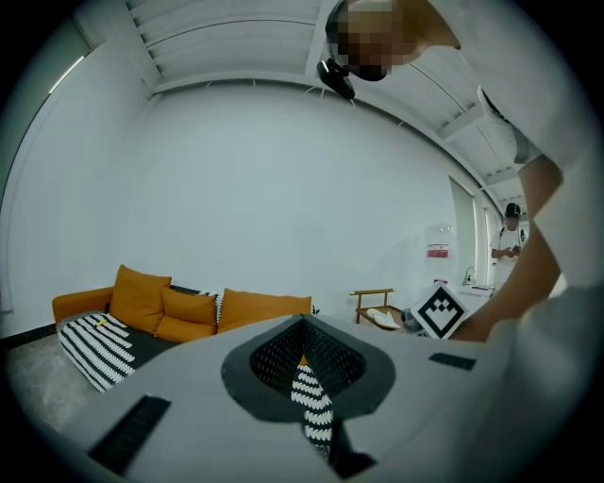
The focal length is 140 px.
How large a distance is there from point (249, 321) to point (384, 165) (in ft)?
6.26

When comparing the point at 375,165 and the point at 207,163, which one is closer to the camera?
the point at 207,163

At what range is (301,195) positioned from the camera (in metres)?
1.15

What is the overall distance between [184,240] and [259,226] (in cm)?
62.2

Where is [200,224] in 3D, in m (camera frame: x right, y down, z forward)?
(-0.802, -0.140, 0.982)

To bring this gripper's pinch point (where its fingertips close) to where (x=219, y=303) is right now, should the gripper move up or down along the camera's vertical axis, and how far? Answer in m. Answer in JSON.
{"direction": "down", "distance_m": 0.372}

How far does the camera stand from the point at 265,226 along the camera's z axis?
108.1 centimetres

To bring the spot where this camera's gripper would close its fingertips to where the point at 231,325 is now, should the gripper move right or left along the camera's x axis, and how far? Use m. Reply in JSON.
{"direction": "left", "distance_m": 0.419}

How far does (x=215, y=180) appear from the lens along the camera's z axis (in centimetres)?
103.1

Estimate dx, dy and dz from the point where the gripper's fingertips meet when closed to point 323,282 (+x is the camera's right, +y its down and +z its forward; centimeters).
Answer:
(16.5, 27.7, 103.5)

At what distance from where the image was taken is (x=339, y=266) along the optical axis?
1180mm

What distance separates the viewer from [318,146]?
1214mm

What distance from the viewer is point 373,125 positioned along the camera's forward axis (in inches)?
54.39

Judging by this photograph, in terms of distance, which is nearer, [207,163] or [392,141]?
[207,163]

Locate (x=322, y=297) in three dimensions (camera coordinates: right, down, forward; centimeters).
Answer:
(16.7, 45.9, 113.4)

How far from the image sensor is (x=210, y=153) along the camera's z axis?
104.0cm

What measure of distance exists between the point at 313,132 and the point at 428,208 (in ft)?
5.53

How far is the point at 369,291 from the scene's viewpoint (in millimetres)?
1155

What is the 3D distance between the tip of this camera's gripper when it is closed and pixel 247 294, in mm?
867

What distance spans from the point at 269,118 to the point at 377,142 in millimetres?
1232

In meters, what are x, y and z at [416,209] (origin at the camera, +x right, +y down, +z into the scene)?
(1.363, -0.392, 1.410)

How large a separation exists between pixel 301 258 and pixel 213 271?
2.261ft

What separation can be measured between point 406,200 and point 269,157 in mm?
1522

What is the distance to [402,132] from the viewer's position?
148.0 centimetres
